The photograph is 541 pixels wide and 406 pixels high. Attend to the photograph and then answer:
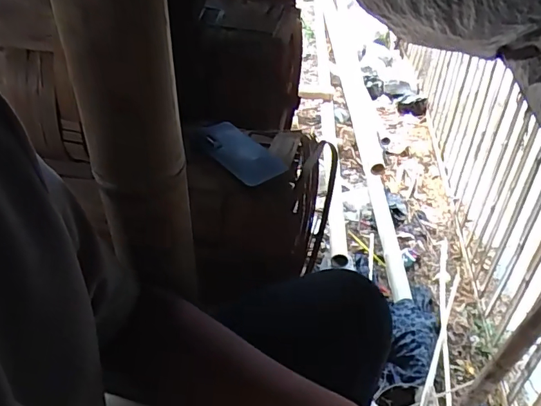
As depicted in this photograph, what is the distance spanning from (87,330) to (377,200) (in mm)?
1786

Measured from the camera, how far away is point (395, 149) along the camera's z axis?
2.315 m

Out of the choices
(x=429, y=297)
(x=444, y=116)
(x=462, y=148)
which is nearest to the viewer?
(x=429, y=297)

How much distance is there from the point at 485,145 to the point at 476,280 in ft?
1.851

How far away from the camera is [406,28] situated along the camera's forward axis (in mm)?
1250

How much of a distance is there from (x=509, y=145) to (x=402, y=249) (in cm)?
52.4

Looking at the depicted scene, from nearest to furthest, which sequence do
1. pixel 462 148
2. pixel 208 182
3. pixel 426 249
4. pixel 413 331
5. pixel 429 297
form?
pixel 208 182 → pixel 413 331 → pixel 429 297 → pixel 426 249 → pixel 462 148

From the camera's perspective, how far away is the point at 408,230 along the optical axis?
1910 mm

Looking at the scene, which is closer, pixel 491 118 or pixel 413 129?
pixel 491 118

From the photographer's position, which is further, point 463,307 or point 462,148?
point 462,148

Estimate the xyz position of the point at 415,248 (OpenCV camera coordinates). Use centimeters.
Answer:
(56.3, 17.6, 183.1)

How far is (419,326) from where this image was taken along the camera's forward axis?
4.603ft

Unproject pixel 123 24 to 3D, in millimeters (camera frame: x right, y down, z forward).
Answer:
(-100, -122, 323)

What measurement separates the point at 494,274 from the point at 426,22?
3.354 feet

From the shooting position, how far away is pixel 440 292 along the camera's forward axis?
1.685 m

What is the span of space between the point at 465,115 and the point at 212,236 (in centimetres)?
182.9

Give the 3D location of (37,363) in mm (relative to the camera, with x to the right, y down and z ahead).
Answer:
(-151, 104, 306)

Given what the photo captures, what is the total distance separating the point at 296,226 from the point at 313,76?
236.3cm

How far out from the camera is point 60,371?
323 millimetres

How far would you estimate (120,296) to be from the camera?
1.378ft

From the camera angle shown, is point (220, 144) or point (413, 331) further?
point (413, 331)

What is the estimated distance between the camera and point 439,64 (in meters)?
2.496

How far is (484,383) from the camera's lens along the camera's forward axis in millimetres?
1195
